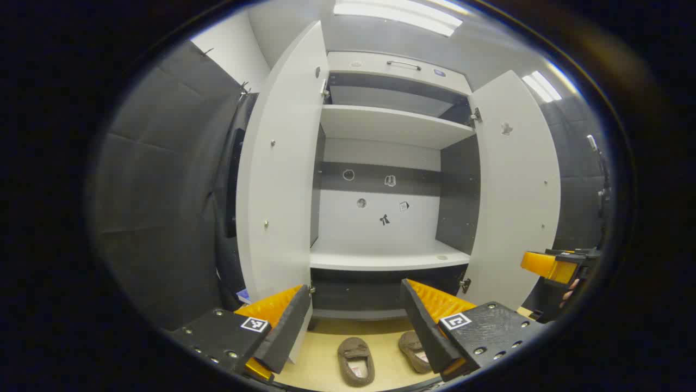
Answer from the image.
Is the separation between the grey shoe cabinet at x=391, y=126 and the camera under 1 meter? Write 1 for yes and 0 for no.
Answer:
1
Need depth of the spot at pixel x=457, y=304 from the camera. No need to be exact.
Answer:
8 centimeters
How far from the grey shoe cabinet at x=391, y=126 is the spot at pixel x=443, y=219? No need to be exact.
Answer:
41 centimeters
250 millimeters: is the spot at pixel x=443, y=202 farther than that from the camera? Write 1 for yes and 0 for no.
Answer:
1
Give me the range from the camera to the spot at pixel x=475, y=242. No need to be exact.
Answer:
36 centimeters
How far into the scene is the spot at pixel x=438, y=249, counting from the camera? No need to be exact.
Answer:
47 centimeters
